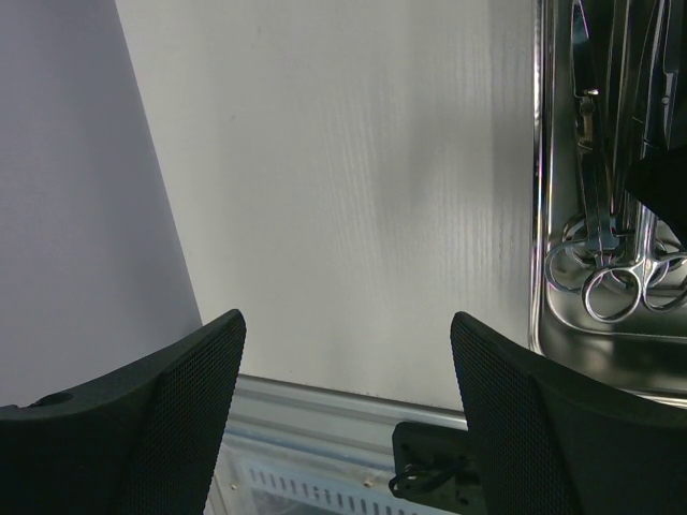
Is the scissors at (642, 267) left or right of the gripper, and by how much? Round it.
right: 14 cm
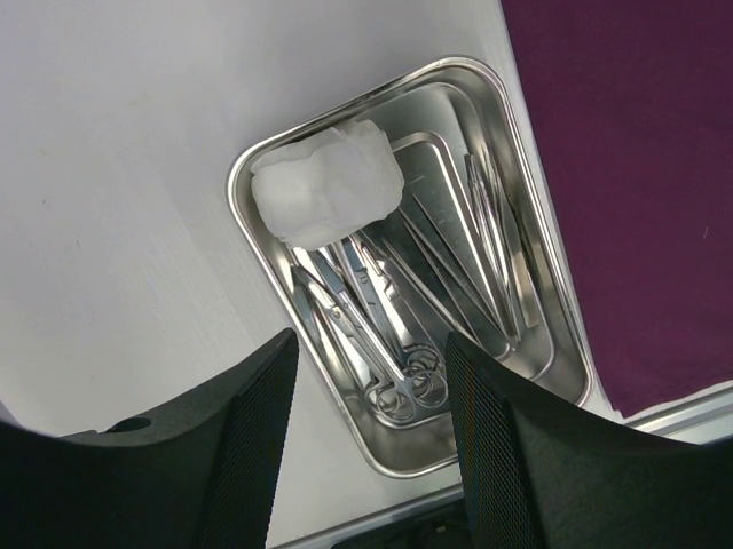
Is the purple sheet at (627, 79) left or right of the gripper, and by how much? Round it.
right: 15 cm
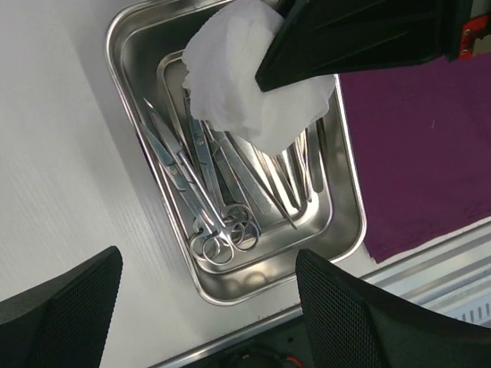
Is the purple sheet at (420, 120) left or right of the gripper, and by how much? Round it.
right: 20 cm
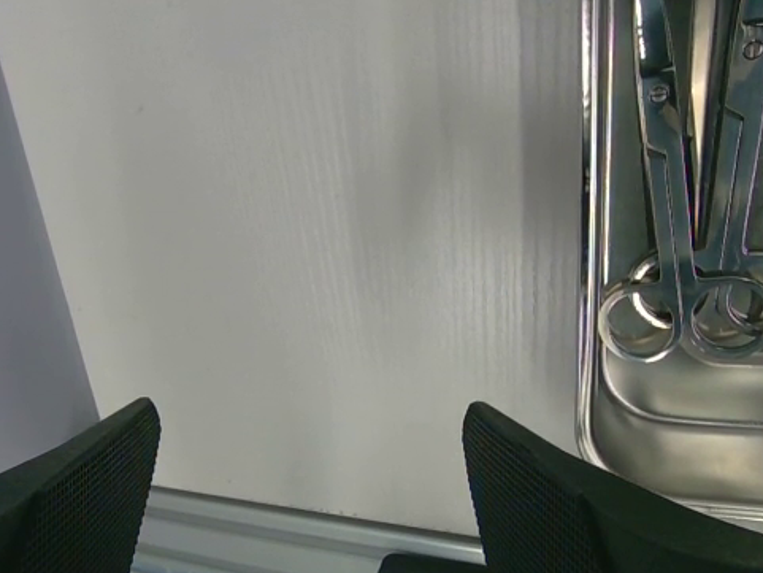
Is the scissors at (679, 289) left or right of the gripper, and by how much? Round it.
right: 12 cm
